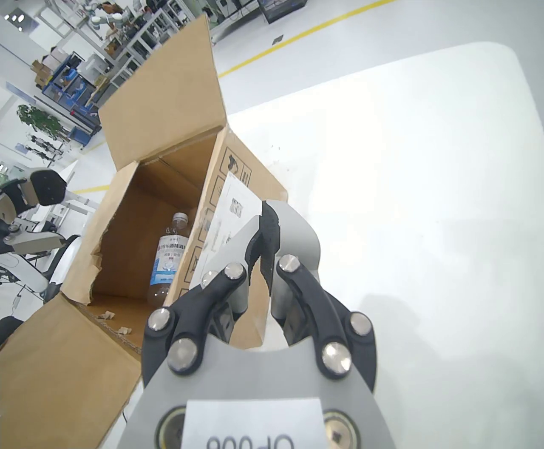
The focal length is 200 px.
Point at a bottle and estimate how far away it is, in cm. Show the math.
Position in the image: (172, 243)
Edges: (149, 304), (183, 213)
Apparent span = sqrt((183 - 149)^2 + (304 - 213)^2) = 97 px
True span: about 17.7 cm
Distance from the camera = focal length * true span / apparent span = 200 * 17.7 / 97 = 36.5 cm
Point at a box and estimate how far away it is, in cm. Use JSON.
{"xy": [185, 123], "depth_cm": 26.1}
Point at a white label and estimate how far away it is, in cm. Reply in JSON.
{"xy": [282, 423], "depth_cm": 4.3}
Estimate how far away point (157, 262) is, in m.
0.349
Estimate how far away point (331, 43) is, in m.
1.530
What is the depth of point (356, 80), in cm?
37.9
